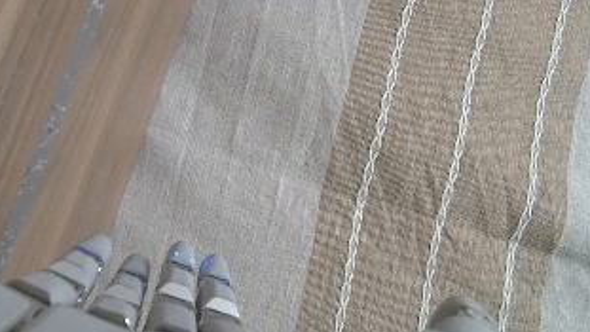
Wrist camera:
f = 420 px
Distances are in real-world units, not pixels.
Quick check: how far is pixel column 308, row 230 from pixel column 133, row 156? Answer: 23.2 cm.
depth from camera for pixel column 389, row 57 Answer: 61.0 cm.
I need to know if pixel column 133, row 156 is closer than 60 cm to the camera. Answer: Yes.
